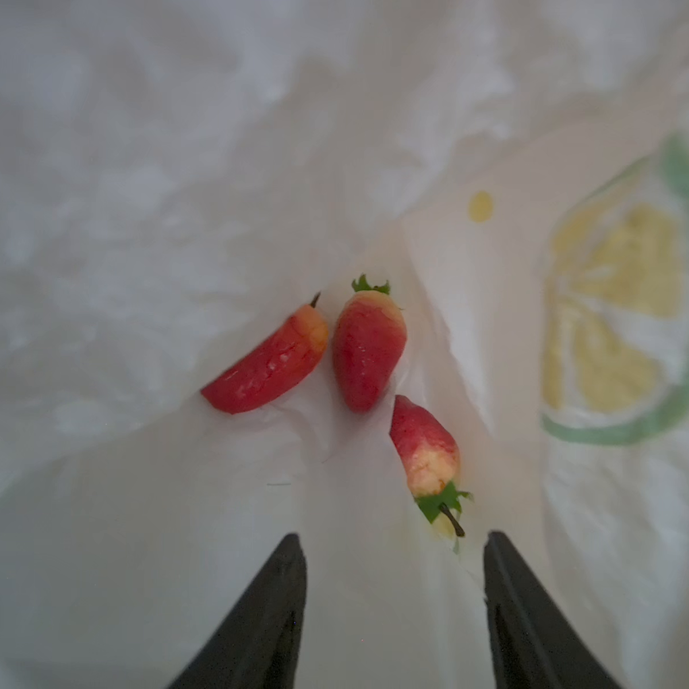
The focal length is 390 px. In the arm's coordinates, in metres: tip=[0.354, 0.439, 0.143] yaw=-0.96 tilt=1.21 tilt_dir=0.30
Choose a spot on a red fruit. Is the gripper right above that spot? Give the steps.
Red fruit: pixel (285, 357)
Where the gripper would land: (215, 592)
Gap right in the picture ≈ 0.002 m
Gap up in the picture ≈ 0.104 m
Picture right, in the arm's axes = (cos(yaw), sin(yaw)) = (cos(-0.96), sin(-0.96)) = (0.574, -0.819)
Picture up, in the arm's axes = (-sin(yaw), cos(yaw)) = (0.819, 0.574)
Move = gap right × picture right + gap up × picture up = 0.002 × (0.574, -0.819) + 0.104 × (0.819, 0.574) = (0.086, 0.058) m
Target = tip + move = (0.354, 0.439) + (0.086, 0.058) = (0.440, 0.497) m
Distance to move = √(0.086² + 0.058²) = 0.104 m
Lined up (within 0.02 m)? 0.104 ≥ 0.02, so no
